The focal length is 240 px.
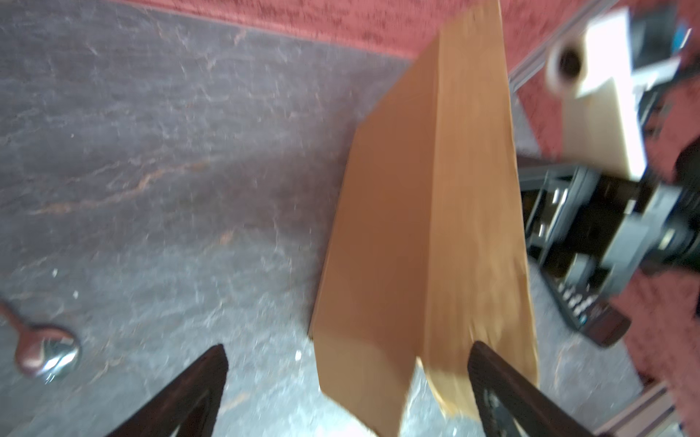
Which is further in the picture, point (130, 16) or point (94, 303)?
point (130, 16)

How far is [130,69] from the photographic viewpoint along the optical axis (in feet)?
1.10

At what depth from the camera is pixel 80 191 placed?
27.4 cm

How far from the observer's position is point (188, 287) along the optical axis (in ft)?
0.92

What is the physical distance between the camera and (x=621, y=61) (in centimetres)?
13.2

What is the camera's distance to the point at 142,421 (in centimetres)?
6.2

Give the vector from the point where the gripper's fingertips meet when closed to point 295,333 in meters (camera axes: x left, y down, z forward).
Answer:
(0.064, 0.084, 0.207)

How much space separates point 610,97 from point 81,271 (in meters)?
0.45

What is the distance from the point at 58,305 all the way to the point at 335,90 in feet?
1.47

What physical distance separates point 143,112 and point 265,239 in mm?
224

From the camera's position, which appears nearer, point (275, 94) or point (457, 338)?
point (457, 338)

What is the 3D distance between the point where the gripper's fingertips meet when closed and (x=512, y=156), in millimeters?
128

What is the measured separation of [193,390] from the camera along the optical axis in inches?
2.96

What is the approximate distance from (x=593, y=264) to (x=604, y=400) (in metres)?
0.51

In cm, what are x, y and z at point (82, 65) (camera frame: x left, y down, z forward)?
(34.1, -18.2, 31.6)

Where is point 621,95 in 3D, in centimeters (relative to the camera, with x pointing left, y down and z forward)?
(-15.1, -6.3, 13.5)

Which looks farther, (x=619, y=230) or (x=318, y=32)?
(x=318, y=32)

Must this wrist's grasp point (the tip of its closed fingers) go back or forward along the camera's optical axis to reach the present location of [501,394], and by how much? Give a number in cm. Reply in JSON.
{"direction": "back", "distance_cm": 2.0}

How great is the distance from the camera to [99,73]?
32.0 cm

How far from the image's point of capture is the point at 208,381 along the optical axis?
8.4 centimetres

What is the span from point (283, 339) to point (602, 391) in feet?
1.88

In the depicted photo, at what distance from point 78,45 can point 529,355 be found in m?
0.55

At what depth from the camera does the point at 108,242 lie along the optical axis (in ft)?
0.88

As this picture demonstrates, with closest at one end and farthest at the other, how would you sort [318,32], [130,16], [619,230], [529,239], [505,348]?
[505,348] → [619,230] → [529,239] → [130,16] → [318,32]

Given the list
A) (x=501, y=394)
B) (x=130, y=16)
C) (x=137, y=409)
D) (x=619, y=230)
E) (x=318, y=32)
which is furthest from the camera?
(x=318, y=32)

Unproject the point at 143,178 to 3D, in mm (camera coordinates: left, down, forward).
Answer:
(249, -43, 299)

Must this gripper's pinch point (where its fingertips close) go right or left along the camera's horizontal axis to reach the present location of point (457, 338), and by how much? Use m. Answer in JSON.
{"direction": "right", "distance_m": 0.052}
